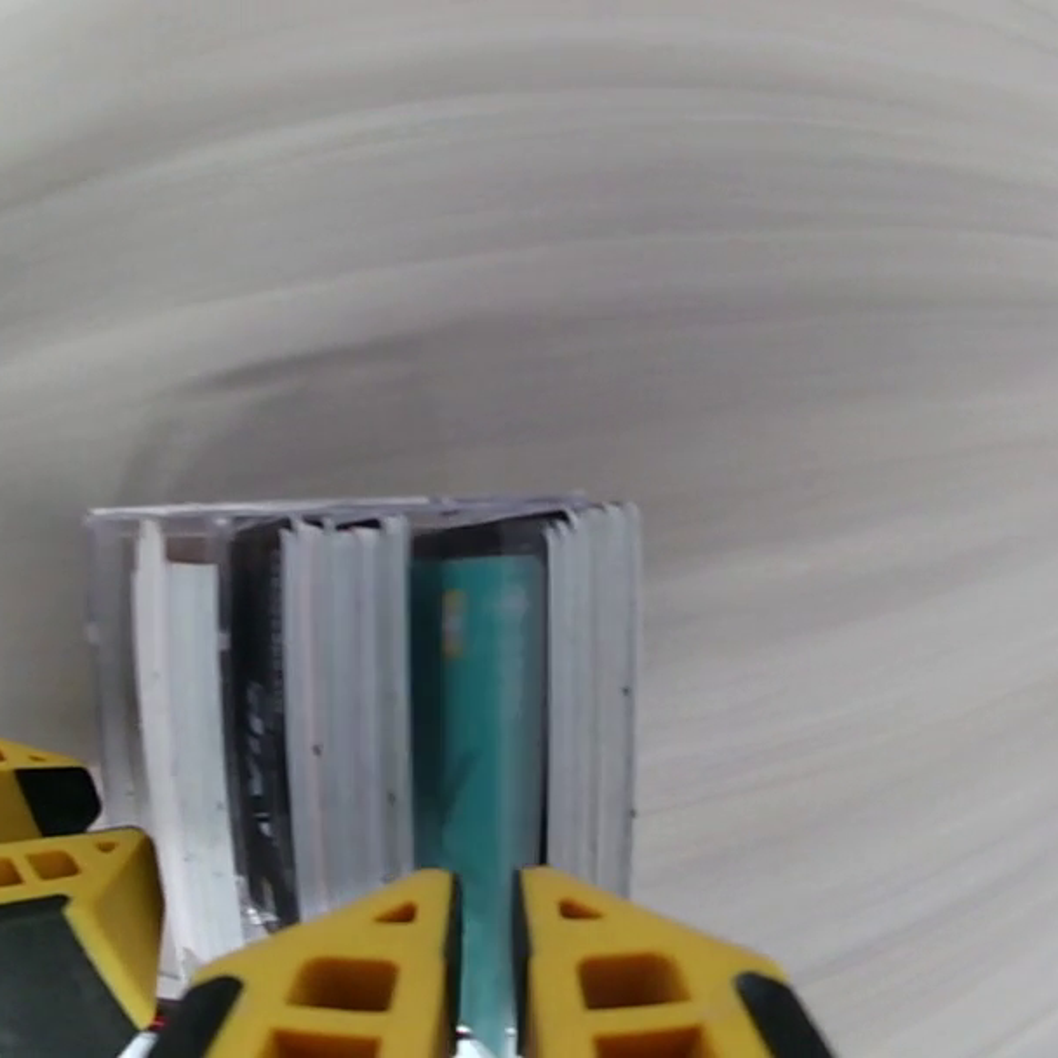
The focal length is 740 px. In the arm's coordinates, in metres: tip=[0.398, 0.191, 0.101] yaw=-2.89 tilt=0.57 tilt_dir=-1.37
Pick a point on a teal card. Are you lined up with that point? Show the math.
Teal card: pixel (479, 696)
Going straight down, the gripper lands at: (511, 870)
Gap right in the image ≈ -0.004 m
Gap up in the image ≈ 0.028 m
Image right, in the arm's axes = (cos(yaw), sin(yaw)) = (cos(-2.89), sin(-2.89)) = (-0.969, -0.249)
Image up, in the arm's axes = (-sin(yaw), cos(yaw)) = (0.249, -0.969)
Move = gap right * image right + gap up * image up = -0.004 * (-0.969, -0.249) + 0.028 * (0.249, -0.969) = (0.011, -0.026) m
New position = tip + move = (0.398, 0.191) + (0.011, -0.026) = (0.409, 0.165) m
Length of the move = sqrt(0.011^2 + (-0.026)^2) = 0.028 m
Lined up (within 0.02 m)? 0.028 >= 0.02, so no
